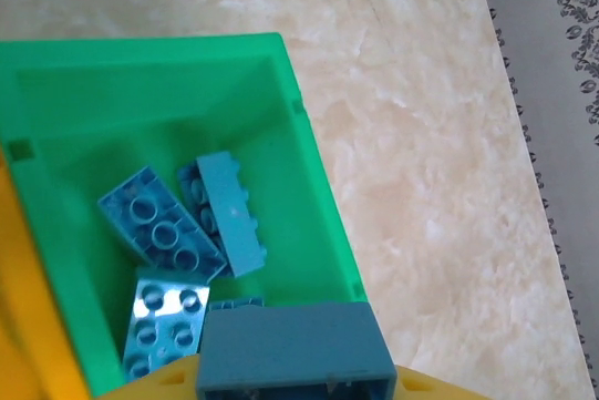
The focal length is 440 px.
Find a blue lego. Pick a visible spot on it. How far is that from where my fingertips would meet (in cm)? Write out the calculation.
Where the fingertips would meet: pixel (297, 385), depth ≈ 9.4 cm
Blue lego: pixel (295, 388), depth ≈ 7.6 cm
Forward = object depth - fingertip depth = 7.6 - 9.4 = -1.8 cm
Right of the fingertips ≈ -0.1 cm
Down from the fingertips ≈ -0.6 cm
Distance = √(forward² + right² + down²) = √((-1.8)² + (-0.1)² + (-0.6)²) = 1.9 cm
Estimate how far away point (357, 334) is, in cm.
7.8
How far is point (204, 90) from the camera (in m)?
0.20
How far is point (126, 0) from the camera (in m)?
0.24
